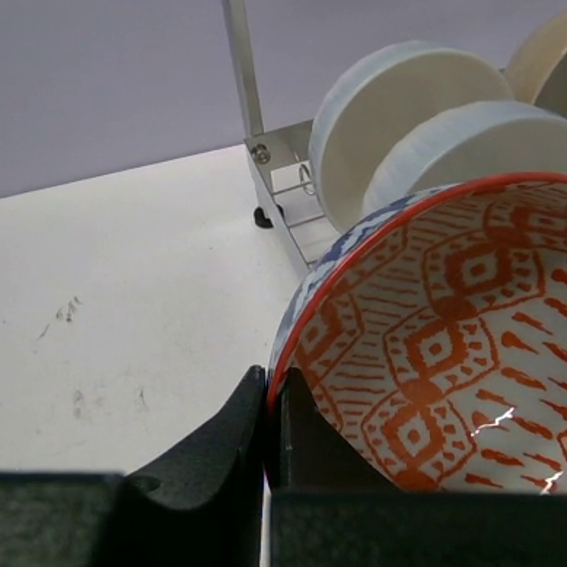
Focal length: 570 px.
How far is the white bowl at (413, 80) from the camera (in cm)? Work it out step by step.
Actual size: about 9.9 cm
Opposite edges: (313, 177), (468, 53)
Size in the image = sqrt((468 - 313)^2 + (177 - 53)^2) = 198 px
Distance from the camera = focal length * actual size / size in the image = 570 * 9.9 / 198 = 28.5 cm
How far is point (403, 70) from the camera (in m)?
0.287
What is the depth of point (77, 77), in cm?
45.7
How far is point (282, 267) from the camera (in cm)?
40.4
